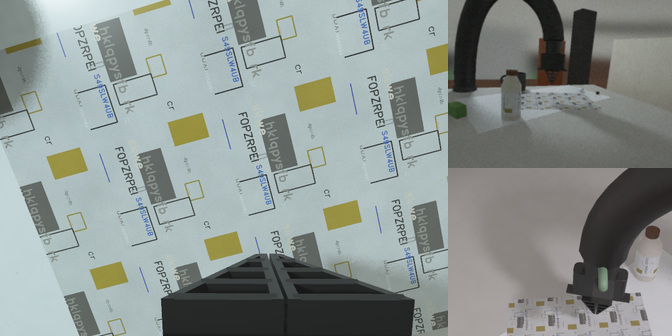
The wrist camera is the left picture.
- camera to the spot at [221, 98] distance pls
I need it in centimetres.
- That's 19.5 cm.
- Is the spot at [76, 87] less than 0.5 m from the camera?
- Yep
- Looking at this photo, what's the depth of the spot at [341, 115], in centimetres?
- I'd say 19.6 cm.
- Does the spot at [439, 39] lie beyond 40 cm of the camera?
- Nope
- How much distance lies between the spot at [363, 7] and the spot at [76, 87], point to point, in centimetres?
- It's about 14.6 cm.
